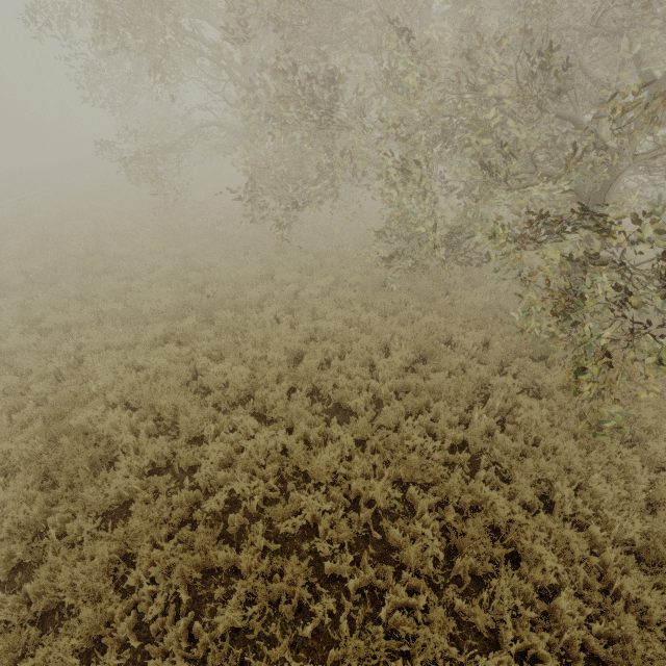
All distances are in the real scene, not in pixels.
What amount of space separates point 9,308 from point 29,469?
22.0 feet

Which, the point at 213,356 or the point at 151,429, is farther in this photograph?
the point at 213,356

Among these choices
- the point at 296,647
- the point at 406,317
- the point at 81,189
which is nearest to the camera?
the point at 296,647

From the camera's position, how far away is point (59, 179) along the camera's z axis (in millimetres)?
23141

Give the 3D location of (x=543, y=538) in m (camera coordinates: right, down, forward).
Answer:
(2.80, 2.73, 4.43)

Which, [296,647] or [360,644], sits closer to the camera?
[360,644]

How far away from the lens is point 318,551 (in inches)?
189

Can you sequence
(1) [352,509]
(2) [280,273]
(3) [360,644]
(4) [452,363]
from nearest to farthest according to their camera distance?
(3) [360,644]
(1) [352,509]
(4) [452,363]
(2) [280,273]

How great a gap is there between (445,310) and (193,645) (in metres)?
8.21

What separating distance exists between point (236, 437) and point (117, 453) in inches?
78.7

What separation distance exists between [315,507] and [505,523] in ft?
9.00

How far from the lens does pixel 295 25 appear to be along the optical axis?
7.55 m

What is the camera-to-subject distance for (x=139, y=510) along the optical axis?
4785mm

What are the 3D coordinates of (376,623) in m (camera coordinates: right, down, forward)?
(0.54, 3.62, 4.14)

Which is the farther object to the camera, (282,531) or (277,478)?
(277,478)

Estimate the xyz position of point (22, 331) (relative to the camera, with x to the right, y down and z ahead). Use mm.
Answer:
(-8177, -41, 8766)

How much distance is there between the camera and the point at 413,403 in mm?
6688

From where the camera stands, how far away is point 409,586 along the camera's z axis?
4.37 m

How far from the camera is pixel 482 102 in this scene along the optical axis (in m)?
6.96

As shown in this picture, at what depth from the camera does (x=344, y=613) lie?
4.13 m

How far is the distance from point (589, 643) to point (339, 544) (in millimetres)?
3070

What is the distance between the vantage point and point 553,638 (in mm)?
3840

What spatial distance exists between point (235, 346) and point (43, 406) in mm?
3713
